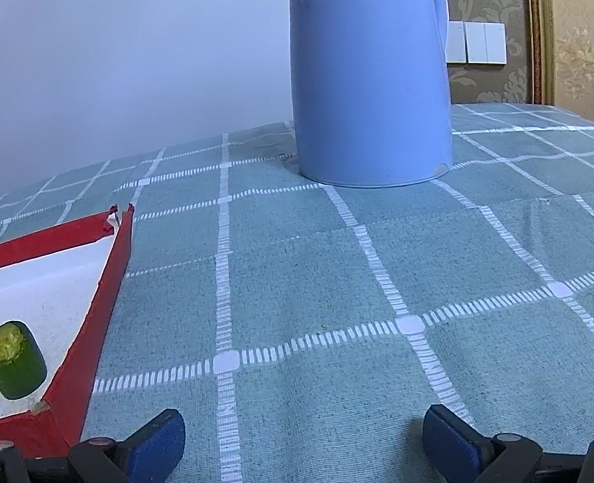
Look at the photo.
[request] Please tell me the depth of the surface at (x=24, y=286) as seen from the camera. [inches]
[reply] about 11.3 inches
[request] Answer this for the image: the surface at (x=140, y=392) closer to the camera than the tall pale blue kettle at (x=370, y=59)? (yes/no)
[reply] yes
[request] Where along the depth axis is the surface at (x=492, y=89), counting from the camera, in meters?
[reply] about 0.832 meters
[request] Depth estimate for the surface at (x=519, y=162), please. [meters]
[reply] about 0.389 meters
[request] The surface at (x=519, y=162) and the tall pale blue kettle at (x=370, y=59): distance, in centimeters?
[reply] about 17.6 centimeters
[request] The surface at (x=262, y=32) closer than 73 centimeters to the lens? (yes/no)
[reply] no
